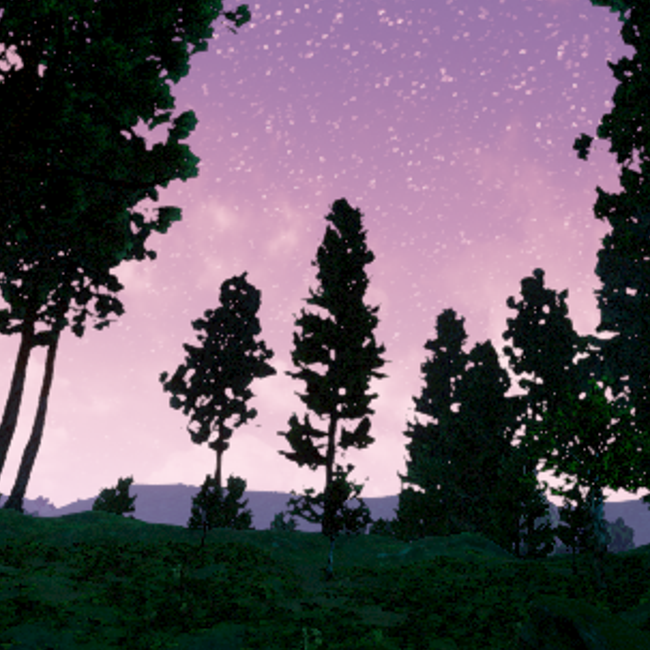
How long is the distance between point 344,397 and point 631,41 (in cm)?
2874

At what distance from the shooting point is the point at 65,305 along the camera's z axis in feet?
170

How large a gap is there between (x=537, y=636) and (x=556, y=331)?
163ft

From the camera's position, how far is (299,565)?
38236 millimetres

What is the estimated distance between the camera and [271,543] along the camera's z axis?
139 feet

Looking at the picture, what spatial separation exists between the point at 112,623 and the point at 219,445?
108ft

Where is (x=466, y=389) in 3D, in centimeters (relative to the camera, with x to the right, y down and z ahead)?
(1393, 607, 6537)

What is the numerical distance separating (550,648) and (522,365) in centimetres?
4869

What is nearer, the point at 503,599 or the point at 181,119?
the point at 181,119

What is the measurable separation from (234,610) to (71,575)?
9.68 metres

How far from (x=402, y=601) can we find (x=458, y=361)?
4766 cm

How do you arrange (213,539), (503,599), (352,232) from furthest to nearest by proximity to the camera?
(352,232) > (213,539) > (503,599)

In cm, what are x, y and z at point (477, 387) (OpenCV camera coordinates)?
(1472, 578, 6426)

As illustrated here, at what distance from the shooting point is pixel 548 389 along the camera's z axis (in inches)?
2365

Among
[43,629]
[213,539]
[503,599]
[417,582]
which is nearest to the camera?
[43,629]

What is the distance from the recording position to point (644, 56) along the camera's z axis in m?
29.0

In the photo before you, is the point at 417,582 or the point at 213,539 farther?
the point at 213,539

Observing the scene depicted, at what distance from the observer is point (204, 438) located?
52800 mm

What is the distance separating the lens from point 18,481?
1868 inches

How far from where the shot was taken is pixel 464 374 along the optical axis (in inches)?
2919

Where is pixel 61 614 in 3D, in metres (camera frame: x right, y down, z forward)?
(-7.63, 8.50, 21.83)

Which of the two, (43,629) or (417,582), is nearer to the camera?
(43,629)

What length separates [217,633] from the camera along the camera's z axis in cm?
2120
